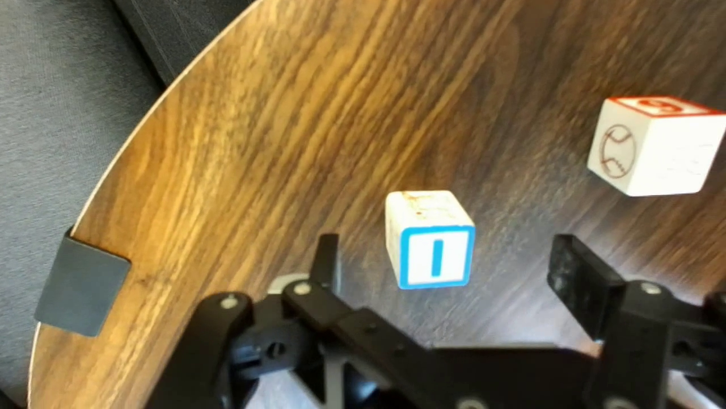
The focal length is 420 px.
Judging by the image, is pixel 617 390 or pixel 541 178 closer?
pixel 617 390

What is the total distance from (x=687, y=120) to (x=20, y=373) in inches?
55.15

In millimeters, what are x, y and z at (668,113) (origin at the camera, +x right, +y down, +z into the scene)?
(108, -33, 149)

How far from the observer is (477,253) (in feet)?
0.662

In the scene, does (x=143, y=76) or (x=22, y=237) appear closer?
(x=22, y=237)

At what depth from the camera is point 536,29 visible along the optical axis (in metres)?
0.155

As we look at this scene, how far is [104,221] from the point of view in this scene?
17.3 centimetres

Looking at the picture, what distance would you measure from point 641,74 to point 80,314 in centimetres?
26.5

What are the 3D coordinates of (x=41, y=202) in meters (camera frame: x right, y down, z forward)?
(-0.640, -0.007, 0.821)

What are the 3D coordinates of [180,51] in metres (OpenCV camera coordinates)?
(-0.491, -0.409, 1.100)

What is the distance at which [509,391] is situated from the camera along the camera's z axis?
0.082m

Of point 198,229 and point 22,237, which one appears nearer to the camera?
point 198,229

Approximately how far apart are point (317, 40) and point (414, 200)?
0.239 ft

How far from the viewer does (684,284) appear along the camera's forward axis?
227 mm

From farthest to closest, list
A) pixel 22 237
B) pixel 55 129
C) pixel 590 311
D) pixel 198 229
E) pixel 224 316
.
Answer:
pixel 22 237 > pixel 55 129 > pixel 198 229 > pixel 590 311 > pixel 224 316

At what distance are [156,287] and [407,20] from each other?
0.518 feet

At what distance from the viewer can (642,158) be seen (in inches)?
5.99

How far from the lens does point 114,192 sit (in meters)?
0.168

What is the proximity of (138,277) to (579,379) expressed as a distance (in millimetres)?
179

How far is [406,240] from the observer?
0.515 feet

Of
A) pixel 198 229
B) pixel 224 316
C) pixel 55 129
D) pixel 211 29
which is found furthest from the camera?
pixel 211 29

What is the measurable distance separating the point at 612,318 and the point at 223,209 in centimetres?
14.4

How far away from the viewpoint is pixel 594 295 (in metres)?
0.132
